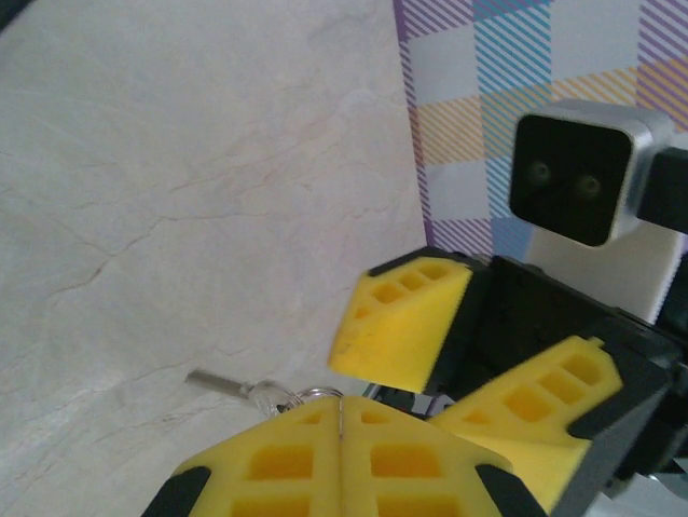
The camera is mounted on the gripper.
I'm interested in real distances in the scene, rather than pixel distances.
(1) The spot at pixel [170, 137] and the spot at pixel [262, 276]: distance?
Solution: 112 mm
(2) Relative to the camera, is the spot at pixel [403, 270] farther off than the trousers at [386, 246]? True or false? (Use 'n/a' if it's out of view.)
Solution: n/a
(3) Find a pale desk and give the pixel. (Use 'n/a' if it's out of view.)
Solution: [161, 161]
